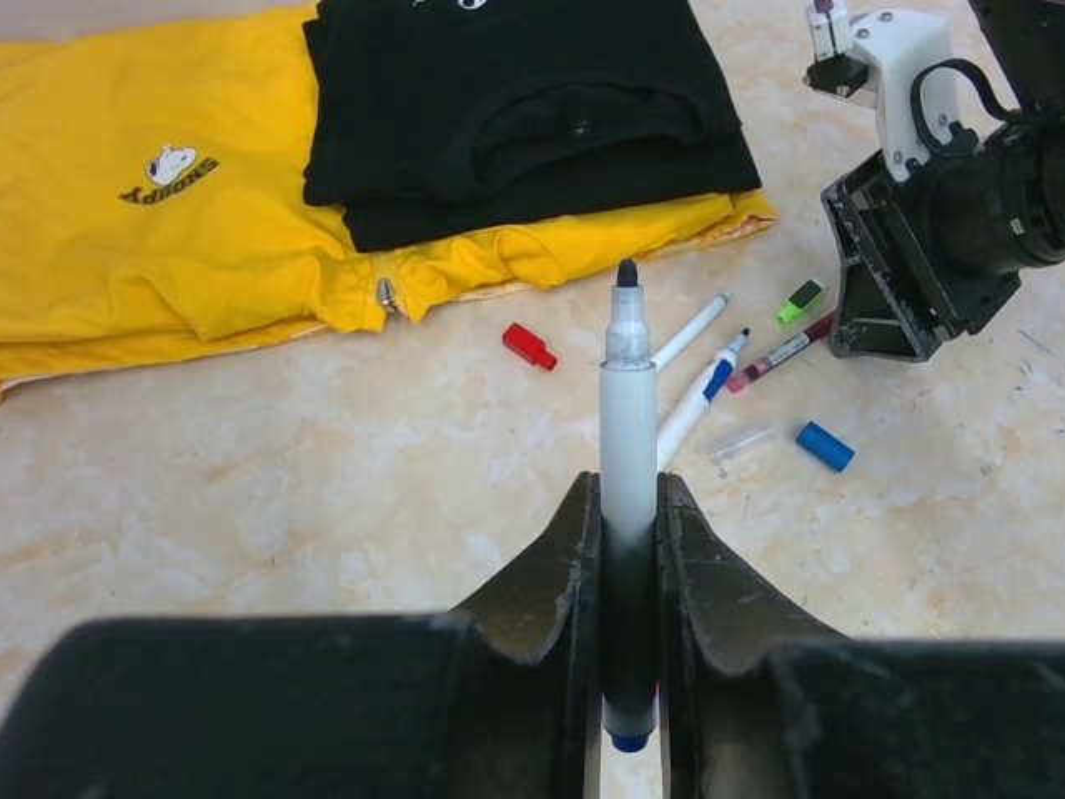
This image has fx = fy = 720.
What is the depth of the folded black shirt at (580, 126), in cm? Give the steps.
Physical size ≈ 26.7 cm
Endpoints: (315, 126), (741, 126)
Apparent size = 741 - 315 = 426 px
Distance from the camera = focal length · physical size / apparent size = 720 · 26.7 / 426 = 45.1 cm
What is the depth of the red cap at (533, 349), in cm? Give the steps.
Physical size ≈ 3.4 cm
Endpoints: (506, 331), (555, 364)
Apparent size = √((555 - 506)² + (364 - 331)²) = 59 px
Distance from the camera = focal length · physical size / apparent size = 720 · 3.4 / 59 = 41.5 cm
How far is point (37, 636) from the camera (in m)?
0.338
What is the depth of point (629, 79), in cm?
47.2
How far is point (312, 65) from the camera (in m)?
0.466
